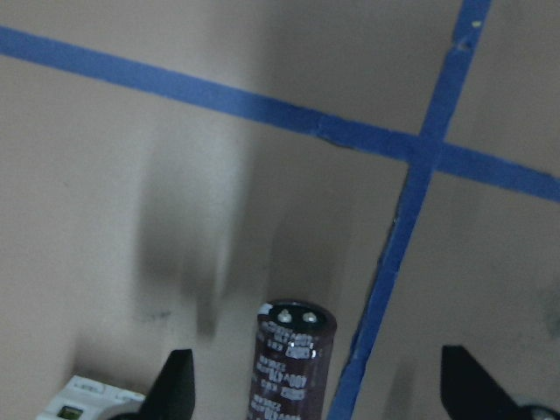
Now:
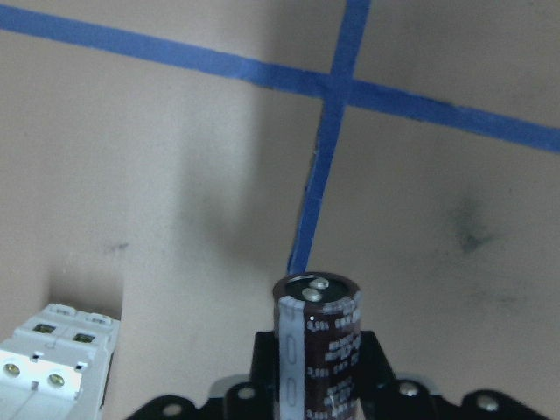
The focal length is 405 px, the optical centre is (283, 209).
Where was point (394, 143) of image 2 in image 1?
[484, 216]
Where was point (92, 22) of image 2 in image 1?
[153, 64]
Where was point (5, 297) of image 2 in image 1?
[23, 364]
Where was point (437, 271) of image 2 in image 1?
[519, 358]
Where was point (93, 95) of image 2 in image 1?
[146, 146]
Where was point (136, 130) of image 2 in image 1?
[193, 187]
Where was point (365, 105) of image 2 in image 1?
[455, 172]
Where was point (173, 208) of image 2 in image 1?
[227, 275]
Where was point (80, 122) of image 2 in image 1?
[128, 175]
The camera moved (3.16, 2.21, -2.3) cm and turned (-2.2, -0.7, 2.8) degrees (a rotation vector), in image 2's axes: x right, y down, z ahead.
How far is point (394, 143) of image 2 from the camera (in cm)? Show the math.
Same point in image 1: (484, 216)
Lens distortion: small
With the camera's turn undone = (484, 216) rotated by (2.2, 0.7, -2.8) degrees = (490, 190)
Shift in x = 490 - 394 = 96 px
Pixels from centre = 490 - 283 = 207 px
Depth = (focal length * move right - pixels from centre * move ahead) / shift = (405 * 3.16 - 207 * (-2.3)) / 96 = (1279.8 - (-476.1)) / 96 = 1755.9 / 96 = 18.3 cm
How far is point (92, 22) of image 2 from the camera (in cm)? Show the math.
Same point in image 1: (153, 64)
Lens distortion: small
With the camera's turn undone = (153, 64) rotated by (2.2, 0.7, -2.8) degrees = (149, 53)
Shift in x = 149 - 92 = 57 px
Pixels from centre = 149 - 283 = -134 px
Depth = (focal length * move right - pixels from centre * move ahead) / shift = (405 * 3.16 - (-134) * (-2.3)) / 57 = (1279.8 - 308.2) / 57 = 971.6 / 57 = 17.0 cm
